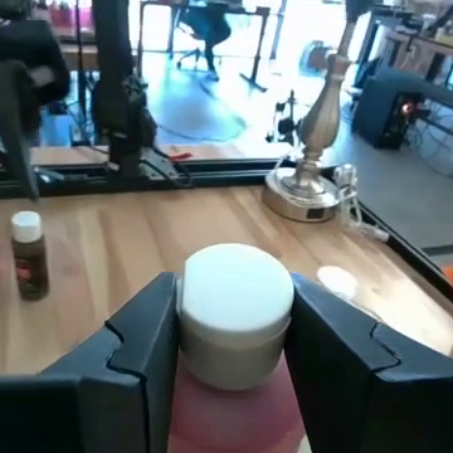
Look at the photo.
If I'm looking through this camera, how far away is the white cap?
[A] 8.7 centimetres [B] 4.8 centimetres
A
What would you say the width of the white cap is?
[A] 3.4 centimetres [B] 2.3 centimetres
B
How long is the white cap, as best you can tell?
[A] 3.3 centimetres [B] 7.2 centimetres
A
